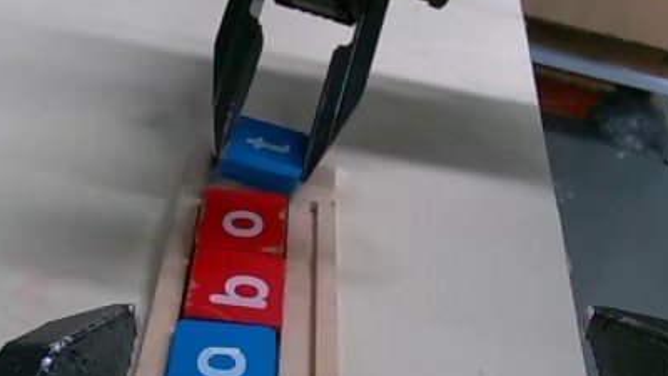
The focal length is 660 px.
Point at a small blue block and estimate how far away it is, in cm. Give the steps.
Position in the image: (222, 363)
Edge pixels: (169, 361), (276, 368)
Size in pixels = √((276 - 169)² + (368 - 361)²) = 107 px
Physical size ≈ 3.1 cm
Depth = focal length · physical size / size in pixels = 660 · 3.1 / 107 = 19.1 cm
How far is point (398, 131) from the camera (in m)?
0.315
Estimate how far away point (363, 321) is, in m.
0.229
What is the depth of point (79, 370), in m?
0.079
